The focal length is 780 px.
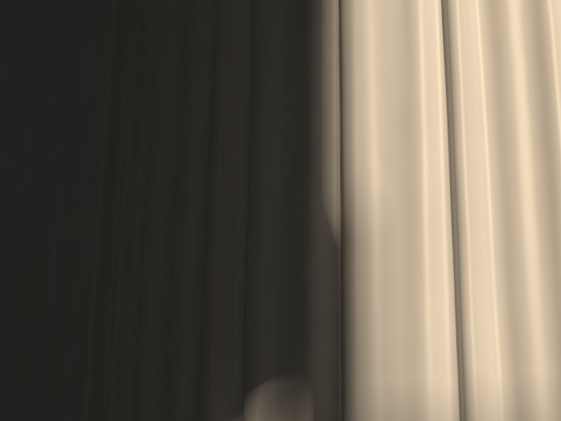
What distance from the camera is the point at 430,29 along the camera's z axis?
4.03 metres

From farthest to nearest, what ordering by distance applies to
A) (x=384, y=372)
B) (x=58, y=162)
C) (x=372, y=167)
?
(x=58, y=162), (x=372, y=167), (x=384, y=372)

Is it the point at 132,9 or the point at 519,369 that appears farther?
the point at 132,9

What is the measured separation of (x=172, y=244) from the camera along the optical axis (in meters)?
4.38

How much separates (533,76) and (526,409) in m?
1.57

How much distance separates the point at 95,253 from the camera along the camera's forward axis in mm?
4529

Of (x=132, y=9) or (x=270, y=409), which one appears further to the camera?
(x=132, y=9)

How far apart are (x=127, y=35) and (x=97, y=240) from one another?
4.41ft

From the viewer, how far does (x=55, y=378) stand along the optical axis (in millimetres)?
4481

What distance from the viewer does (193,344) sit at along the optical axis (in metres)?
4.14

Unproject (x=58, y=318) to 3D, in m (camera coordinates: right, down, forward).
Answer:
(-1.28, 0.63, 4.58)

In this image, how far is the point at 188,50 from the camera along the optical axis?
467 centimetres

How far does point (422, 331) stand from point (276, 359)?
2.54 ft

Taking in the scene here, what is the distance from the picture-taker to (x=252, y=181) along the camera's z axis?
4.19 metres

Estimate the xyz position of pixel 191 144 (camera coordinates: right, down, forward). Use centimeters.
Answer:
(-50, -37, 448)

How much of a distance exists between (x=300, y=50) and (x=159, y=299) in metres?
1.57

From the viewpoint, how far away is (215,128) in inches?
173

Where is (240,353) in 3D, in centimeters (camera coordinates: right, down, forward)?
(-21, 75, 407)

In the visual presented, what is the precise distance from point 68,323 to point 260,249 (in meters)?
1.31

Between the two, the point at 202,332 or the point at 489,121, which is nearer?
the point at 489,121

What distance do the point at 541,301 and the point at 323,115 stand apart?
1.52 metres

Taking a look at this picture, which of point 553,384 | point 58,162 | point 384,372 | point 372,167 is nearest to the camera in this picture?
point 553,384

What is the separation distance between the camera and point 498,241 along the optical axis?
3.58 metres
